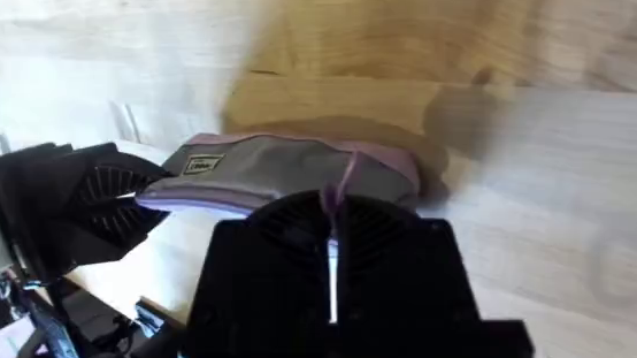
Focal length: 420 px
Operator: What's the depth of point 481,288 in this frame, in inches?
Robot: 11.4in
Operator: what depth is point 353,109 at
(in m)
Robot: 0.296m
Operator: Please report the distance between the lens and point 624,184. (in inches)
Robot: 8.5in
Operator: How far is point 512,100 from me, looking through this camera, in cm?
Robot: 23.1cm
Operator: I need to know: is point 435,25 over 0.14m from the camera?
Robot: yes
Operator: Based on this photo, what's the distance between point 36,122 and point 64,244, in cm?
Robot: 41.1cm
